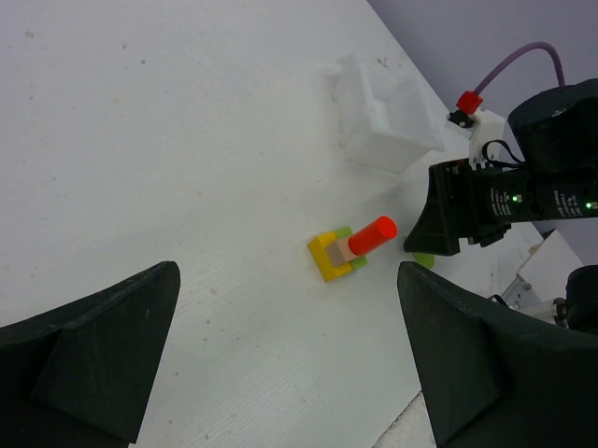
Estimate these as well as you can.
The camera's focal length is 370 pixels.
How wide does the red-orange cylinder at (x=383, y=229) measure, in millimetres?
Roughly 23 millimetres.
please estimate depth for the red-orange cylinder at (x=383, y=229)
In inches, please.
The red-orange cylinder at (x=383, y=229) sits about 13.7 inches away.
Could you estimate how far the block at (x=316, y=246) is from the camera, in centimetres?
Roughly 40.6 centimetres from the viewpoint.
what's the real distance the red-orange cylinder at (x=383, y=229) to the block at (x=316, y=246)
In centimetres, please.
My estimate is 8.8 centimetres.
